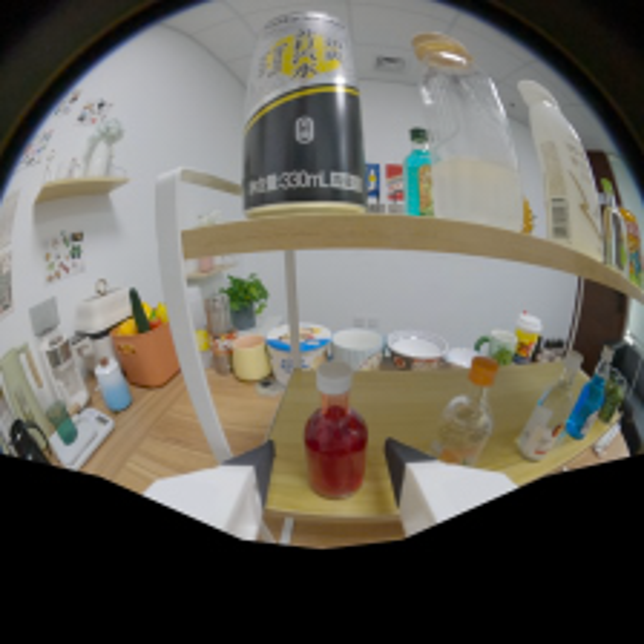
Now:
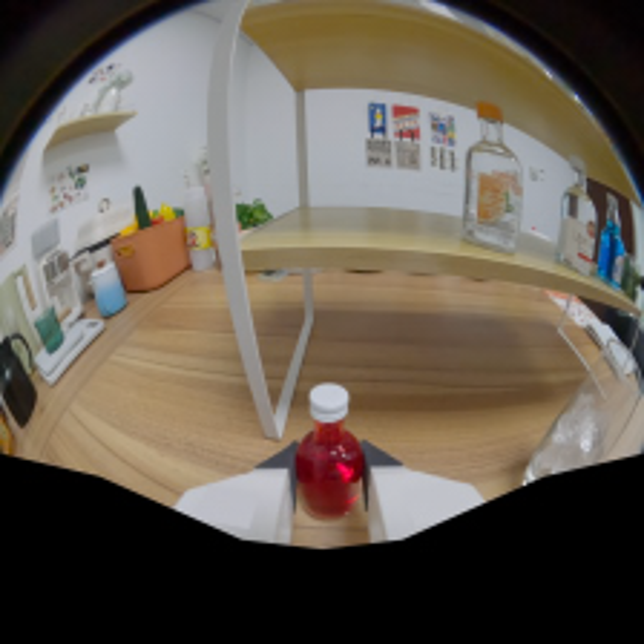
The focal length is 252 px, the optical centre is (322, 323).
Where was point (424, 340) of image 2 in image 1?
hidden
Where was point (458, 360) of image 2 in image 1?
hidden
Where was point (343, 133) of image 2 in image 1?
hidden
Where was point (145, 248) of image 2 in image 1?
[145, 349]
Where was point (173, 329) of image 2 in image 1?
[182, 446]
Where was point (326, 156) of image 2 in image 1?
hidden
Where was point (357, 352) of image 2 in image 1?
hidden
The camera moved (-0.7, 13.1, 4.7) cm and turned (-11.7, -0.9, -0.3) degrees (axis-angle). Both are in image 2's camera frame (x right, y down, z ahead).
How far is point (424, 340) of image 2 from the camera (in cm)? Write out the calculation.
Same point in image 1: hidden, so can't triangulate
Depth ≈ 31.2 cm
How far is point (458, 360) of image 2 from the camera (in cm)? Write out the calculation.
Same point in image 1: hidden, so can't triangulate
Depth ≈ 27.3 cm
